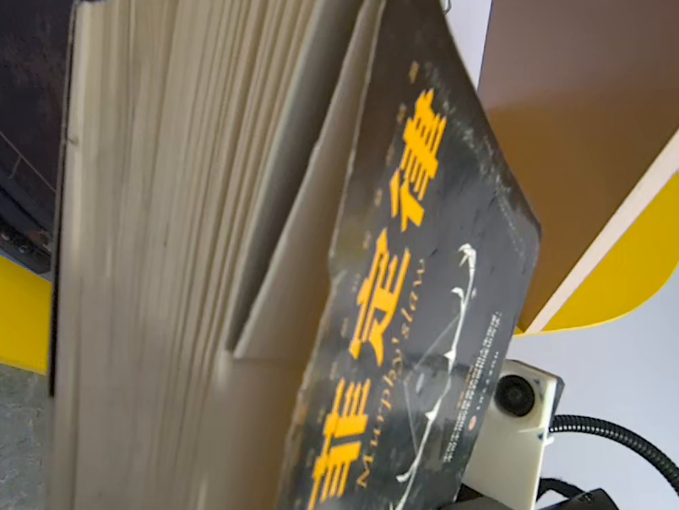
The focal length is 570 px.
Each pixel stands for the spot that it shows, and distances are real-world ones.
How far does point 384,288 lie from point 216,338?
38 millimetres

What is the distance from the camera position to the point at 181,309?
82 millimetres

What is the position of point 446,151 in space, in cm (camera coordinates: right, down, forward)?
(2.0, -1.9, 12.2)

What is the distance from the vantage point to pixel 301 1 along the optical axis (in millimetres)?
79

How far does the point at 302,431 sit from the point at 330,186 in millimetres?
34

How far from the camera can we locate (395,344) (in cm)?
11.9

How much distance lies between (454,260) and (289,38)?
8.1 cm

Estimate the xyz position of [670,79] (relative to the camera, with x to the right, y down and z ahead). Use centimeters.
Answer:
(11.0, -5.6, 22.1)

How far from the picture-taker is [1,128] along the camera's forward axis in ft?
0.537

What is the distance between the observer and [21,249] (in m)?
0.210

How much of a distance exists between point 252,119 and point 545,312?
396 millimetres

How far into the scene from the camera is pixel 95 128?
0.088m

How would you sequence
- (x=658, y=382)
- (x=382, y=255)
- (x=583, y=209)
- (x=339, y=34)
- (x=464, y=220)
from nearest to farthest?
(x=339, y=34) → (x=382, y=255) → (x=464, y=220) → (x=583, y=209) → (x=658, y=382)

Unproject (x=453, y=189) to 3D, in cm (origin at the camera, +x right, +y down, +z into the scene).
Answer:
(2.4, -1.3, 13.2)

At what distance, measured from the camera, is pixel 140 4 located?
8.7 centimetres

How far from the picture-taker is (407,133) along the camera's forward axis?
101 mm

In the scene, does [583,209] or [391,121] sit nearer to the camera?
[391,121]

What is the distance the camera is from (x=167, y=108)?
8.5 cm

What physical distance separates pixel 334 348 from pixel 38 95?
148mm

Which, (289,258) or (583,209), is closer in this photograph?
(289,258)

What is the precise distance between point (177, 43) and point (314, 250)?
36 millimetres

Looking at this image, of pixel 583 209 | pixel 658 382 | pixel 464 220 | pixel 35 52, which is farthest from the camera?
pixel 658 382

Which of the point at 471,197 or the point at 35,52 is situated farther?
the point at 35,52
